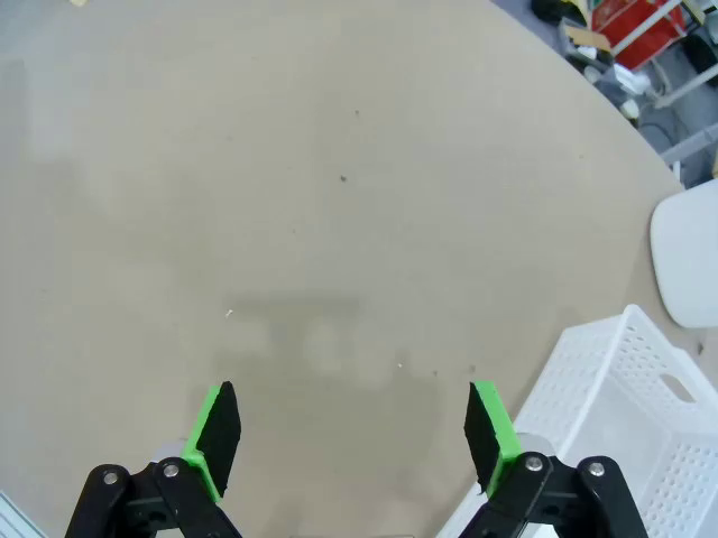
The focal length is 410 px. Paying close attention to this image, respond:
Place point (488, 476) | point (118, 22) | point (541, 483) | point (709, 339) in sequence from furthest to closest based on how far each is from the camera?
point (709, 339)
point (118, 22)
point (488, 476)
point (541, 483)

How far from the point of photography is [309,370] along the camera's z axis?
0.805 feet

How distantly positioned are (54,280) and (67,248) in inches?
0.94

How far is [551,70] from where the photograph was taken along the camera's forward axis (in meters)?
0.32

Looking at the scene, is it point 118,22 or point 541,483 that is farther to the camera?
point 118,22

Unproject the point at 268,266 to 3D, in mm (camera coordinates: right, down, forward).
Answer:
(-56, -8, 249)

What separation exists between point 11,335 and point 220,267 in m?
0.17

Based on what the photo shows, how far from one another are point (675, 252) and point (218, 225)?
0.36 m

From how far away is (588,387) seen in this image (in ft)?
0.67

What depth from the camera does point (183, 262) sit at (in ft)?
0.79

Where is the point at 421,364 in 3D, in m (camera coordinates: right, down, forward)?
(0.040, 0.056, 0.258)

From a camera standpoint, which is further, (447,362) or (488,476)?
(447,362)

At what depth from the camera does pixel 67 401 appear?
212 mm

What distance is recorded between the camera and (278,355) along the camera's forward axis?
243 millimetres

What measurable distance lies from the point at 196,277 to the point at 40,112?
0.646 ft

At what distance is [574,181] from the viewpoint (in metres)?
0.30

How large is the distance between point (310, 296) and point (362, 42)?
0.664 feet

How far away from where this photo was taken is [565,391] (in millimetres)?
225

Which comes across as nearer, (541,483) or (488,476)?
(541,483)

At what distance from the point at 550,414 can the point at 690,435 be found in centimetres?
20.6

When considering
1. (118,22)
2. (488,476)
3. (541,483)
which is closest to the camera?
(541,483)

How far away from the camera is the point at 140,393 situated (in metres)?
0.22

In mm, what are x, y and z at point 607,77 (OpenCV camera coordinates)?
(1008, -818, 1300)
